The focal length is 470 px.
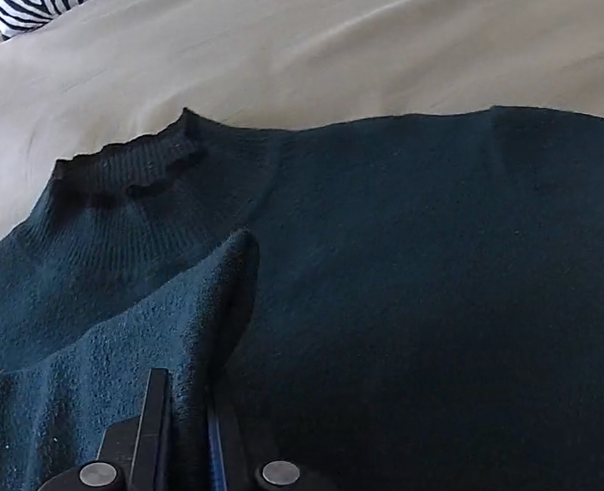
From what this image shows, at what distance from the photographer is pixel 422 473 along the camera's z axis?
0.167 metres

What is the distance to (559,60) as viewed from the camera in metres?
0.267

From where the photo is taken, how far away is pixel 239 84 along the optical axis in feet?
1.070

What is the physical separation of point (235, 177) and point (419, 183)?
10.6 centimetres

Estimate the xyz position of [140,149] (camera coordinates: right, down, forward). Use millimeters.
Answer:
(-106, -66, 295)

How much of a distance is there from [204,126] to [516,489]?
260 millimetres

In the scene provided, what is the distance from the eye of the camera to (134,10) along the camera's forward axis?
0.460m

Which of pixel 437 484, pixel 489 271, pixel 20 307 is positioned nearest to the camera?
pixel 437 484

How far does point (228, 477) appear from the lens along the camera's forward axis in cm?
8.0

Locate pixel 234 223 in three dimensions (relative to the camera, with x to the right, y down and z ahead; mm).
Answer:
(-37, -12, 258)

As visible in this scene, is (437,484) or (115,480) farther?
(437,484)

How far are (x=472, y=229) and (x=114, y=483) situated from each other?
194mm

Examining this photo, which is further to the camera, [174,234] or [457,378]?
[174,234]

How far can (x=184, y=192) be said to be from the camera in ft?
0.884

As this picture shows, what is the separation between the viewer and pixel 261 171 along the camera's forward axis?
0.875 feet

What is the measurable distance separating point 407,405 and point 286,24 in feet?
1.002

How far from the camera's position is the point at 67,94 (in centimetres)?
39.2

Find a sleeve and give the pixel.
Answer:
[125,365]
